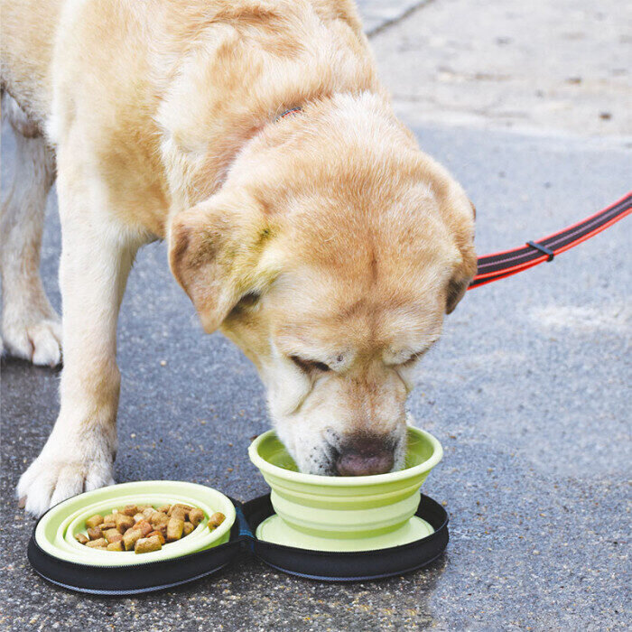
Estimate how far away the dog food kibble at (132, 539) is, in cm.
247.1
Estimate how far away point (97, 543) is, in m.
2.50
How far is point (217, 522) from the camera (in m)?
2.55
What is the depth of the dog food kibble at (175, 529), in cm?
250.8
